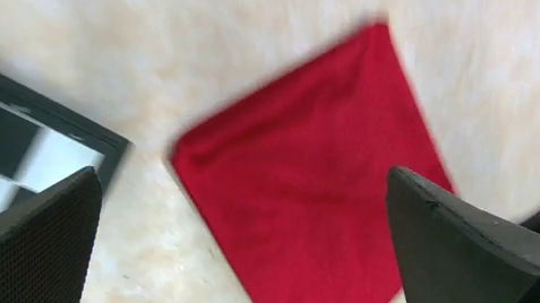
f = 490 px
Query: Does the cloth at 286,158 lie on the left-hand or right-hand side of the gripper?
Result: right
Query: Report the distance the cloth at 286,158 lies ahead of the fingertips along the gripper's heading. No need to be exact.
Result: 0.15m
